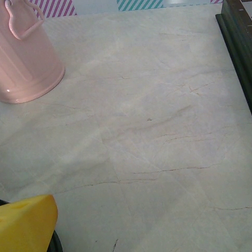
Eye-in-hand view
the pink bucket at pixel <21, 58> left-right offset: left: 14.2 cm
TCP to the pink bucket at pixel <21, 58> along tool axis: 15.5 cm
